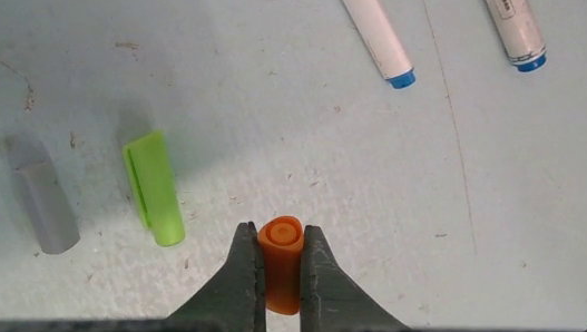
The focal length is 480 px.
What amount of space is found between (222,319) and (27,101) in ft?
0.389

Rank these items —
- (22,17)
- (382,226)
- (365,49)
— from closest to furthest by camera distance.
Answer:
1. (22,17)
2. (365,49)
3. (382,226)

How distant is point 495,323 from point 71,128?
23.3 centimetres

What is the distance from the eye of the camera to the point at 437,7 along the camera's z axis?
20.7cm

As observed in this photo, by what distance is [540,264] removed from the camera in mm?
264

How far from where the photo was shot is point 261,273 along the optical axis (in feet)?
0.348

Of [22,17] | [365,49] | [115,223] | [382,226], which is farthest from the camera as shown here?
[382,226]

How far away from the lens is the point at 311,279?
0.328ft

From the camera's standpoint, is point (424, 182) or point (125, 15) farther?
point (424, 182)

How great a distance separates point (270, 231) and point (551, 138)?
190 mm

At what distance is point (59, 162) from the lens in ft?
0.536

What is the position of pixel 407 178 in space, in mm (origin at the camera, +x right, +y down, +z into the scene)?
(52, 6, 219)

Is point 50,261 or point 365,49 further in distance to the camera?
point 365,49

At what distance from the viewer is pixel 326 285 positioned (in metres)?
0.095

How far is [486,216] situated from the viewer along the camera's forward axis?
0.793ft

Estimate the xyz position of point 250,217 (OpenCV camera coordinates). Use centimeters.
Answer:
(-1.8, 2.1, 19.4)

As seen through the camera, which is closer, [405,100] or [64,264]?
[64,264]

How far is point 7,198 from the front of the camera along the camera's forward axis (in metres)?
0.160

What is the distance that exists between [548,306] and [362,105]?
0.176 m

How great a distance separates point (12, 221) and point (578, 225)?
280 mm

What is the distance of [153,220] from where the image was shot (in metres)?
0.171

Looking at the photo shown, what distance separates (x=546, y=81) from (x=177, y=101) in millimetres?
181

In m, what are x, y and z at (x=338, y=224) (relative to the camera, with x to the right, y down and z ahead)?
(0.019, 0.026, 0.210)
